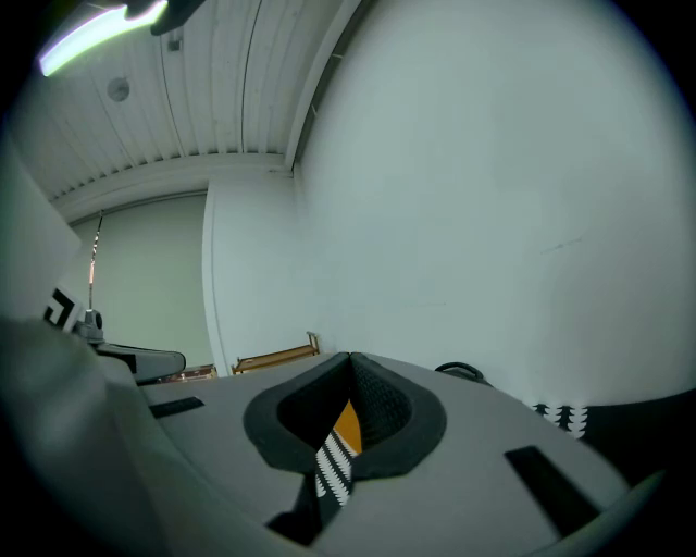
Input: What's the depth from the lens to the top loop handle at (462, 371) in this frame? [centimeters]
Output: Approx. 36.6 centimeters.
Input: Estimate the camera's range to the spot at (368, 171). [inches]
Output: Approx. 27.8 inches.
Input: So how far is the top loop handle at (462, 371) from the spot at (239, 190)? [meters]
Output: Approx. 2.274 meters.
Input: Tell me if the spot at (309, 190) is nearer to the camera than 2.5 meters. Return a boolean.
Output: True
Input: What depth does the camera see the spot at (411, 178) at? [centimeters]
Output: Approx. 50.5 centimeters.
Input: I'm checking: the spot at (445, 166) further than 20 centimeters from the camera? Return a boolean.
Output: True
